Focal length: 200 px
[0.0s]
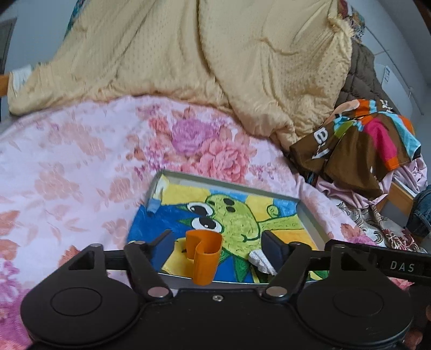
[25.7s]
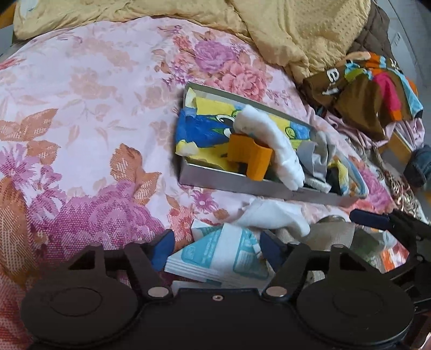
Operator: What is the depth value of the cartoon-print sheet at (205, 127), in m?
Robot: The cartoon-print sheet at (205, 127) sits about 0.332 m away.
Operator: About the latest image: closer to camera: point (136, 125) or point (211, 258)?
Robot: Should be point (211, 258).
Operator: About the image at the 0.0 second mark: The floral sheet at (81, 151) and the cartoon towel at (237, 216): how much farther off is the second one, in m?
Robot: Roughly 0.103 m farther from the camera.
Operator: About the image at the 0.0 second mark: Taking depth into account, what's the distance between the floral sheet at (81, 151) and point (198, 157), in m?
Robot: Around 0.272 m.
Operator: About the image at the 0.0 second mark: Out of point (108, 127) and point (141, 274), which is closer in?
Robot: I'd say point (141, 274).
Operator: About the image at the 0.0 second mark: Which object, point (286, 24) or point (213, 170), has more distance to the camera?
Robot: The farther one is point (286, 24).
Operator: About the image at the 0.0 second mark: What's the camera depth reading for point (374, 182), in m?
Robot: Somewhere near 0.429 m.
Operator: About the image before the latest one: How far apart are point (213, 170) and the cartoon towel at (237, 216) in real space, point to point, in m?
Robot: Straight line: 0.145 m.
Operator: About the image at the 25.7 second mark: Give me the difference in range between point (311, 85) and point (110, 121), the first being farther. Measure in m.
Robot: Depth difference is 0.337 m.
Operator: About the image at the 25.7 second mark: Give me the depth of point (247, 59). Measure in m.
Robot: Around 0.488 m.
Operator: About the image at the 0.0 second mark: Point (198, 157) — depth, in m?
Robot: I'd estimate 0.483 m.
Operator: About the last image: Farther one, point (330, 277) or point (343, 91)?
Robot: My answer is point (343, 91).
